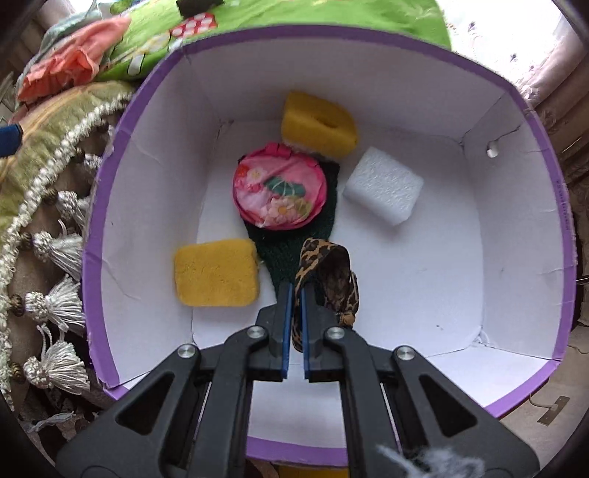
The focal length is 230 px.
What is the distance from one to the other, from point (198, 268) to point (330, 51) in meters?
0.195

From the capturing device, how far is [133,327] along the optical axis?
10.8cm

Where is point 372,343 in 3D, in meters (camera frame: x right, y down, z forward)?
(0.064, 0.098, 0.169)

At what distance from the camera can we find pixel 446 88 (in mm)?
143

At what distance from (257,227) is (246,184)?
0.037 meters

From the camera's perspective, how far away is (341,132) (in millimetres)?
175

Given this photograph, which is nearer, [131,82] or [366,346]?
[366,346]

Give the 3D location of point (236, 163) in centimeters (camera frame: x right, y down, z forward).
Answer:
(-6.1, -6.4, 21.2)

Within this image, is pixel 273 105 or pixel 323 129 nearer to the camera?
pixel 323 129

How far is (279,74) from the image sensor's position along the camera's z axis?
159mm

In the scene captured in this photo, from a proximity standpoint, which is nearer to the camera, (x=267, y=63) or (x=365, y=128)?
(x=267, y=63)

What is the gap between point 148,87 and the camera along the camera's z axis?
111 mm

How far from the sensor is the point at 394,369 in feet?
0.201

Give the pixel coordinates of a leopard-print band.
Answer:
(326, 270)

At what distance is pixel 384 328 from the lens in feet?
0.563

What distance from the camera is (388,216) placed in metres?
0.177

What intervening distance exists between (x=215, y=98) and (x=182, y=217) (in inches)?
4.71

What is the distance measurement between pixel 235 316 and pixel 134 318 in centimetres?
8.7
